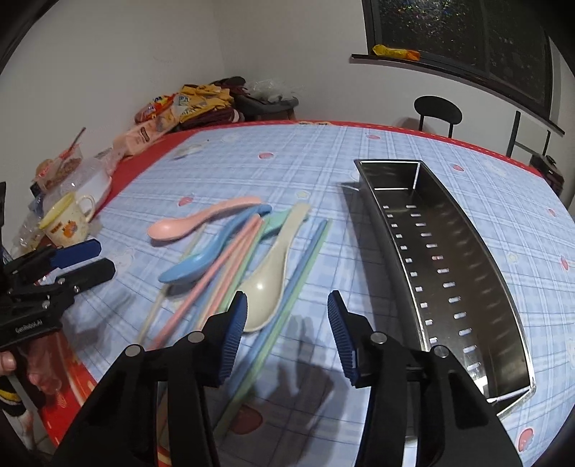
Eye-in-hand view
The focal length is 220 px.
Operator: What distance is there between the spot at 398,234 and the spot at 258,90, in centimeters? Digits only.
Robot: 101.7
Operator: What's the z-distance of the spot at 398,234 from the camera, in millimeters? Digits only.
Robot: 210
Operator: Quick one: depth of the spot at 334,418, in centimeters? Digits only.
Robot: 10.7
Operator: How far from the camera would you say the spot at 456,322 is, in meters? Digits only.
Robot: 0.133
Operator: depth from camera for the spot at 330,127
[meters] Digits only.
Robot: 0.458
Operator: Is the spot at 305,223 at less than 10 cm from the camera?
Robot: No.
